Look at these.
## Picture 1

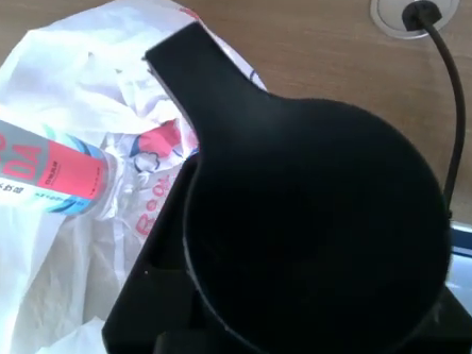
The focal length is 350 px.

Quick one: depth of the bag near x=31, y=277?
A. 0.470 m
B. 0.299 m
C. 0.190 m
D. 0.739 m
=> B. 0.299 m
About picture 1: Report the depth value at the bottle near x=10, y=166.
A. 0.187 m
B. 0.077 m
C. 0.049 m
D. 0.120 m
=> A. 0.187 m
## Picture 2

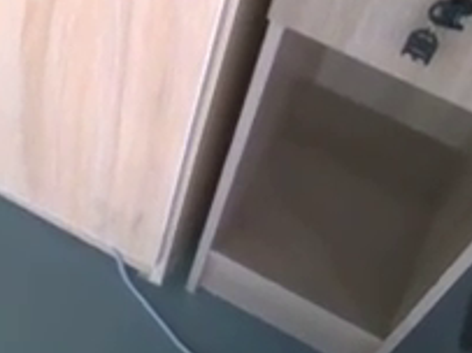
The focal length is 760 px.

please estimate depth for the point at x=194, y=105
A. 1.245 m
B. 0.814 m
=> B. 0.814 m
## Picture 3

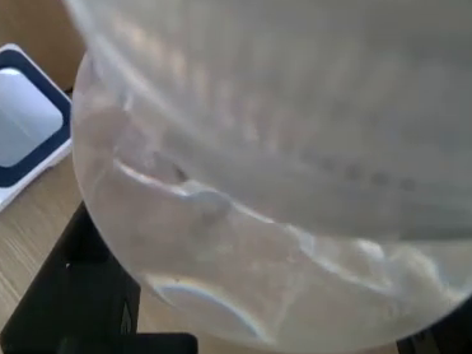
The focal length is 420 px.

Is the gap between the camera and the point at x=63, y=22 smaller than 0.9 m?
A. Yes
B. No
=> A. Yes
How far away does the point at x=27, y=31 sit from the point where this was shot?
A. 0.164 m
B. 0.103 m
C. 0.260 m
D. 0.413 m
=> D. 0.413 m
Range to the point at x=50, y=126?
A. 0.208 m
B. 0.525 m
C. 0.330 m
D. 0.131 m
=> C. 0.330 m
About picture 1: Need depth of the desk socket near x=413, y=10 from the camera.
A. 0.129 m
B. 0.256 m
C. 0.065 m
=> B. 0.256 m
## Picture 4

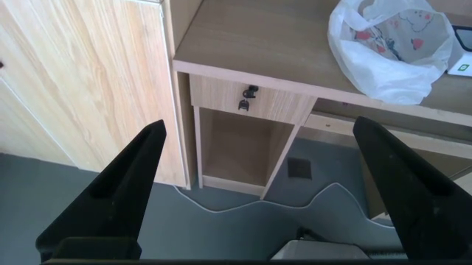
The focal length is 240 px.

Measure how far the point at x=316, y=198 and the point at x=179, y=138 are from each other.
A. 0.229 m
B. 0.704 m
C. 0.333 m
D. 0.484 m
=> B. 0.704 m
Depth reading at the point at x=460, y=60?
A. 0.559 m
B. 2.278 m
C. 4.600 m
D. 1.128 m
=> A. 0.559 m
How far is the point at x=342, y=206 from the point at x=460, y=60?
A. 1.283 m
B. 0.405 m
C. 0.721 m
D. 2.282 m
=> C. 0.721 m
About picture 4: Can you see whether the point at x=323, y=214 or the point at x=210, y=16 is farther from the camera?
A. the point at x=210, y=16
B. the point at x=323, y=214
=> B. the point at x=323, y=214
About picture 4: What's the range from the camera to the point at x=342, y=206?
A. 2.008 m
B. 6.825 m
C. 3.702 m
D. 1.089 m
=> D. 1.089 m
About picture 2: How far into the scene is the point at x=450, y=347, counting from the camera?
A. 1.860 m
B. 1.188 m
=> B. 1.188 m
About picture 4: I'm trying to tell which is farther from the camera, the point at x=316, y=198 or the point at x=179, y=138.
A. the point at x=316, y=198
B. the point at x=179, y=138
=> A. the point at x=316, y=198
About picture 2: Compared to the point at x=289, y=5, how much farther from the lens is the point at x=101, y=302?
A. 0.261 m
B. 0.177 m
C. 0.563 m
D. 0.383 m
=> D. 0.383 m
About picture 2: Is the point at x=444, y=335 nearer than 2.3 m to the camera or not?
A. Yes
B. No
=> A. Yes
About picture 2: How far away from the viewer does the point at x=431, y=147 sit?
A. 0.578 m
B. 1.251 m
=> B. 1.251 m
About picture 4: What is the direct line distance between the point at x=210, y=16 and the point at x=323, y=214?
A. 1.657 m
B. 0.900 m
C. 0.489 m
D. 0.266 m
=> B. 0.900 m
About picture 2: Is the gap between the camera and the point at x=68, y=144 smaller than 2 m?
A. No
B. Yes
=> B. Yes
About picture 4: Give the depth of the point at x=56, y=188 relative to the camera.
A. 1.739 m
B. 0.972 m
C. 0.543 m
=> B. 0.972 m
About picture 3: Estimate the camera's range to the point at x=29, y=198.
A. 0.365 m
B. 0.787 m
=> A. 0.365 m
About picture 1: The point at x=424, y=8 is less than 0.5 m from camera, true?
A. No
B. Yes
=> B. Yes
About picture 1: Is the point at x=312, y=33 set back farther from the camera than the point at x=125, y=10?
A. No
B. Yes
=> B. Yes
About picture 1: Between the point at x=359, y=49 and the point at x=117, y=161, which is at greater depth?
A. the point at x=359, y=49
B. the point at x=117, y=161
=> B. the point at x=117, y=161
